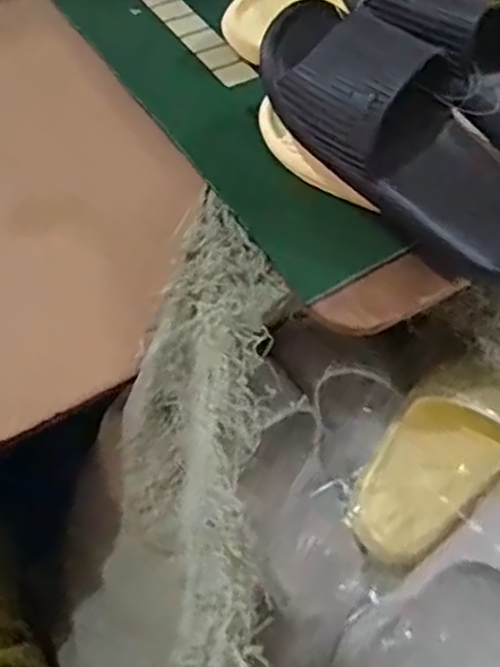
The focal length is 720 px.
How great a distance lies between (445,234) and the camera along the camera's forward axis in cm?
54.5

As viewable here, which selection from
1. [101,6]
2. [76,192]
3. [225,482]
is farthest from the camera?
[101,6]

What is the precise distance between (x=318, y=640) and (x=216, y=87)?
1.624ft

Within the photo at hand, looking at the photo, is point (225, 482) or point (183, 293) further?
point (183, 293)

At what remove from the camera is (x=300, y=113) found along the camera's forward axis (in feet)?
1.83

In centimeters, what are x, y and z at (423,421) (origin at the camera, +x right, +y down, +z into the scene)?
(15.5, 7.5, 67.6)

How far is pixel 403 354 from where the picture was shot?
2.290ft

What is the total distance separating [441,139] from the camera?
0.56 m

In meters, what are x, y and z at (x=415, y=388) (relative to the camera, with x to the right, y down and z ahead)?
(0.153, 0.047, 0.690)

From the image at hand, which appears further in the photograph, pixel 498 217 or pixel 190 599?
pixel 498 217

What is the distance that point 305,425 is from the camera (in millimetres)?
692

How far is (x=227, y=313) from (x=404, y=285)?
0.14 meters

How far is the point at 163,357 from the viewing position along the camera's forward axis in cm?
52.4

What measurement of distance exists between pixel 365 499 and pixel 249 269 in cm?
21.5

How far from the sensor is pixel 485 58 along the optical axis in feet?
1.95

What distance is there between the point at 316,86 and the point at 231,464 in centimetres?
28.9

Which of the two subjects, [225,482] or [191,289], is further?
[191,289]

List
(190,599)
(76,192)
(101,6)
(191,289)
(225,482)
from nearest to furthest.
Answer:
(190,599) → (225,482) → (191,289) → (76,192) → (101,6)

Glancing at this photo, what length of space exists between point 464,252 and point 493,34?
20.8 centimetres

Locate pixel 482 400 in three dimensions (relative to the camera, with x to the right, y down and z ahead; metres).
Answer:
(0.210, 0.057, 0.681)

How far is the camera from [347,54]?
52.8 centimetres

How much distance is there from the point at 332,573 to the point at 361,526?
0.145ft

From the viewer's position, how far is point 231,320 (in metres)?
0.53
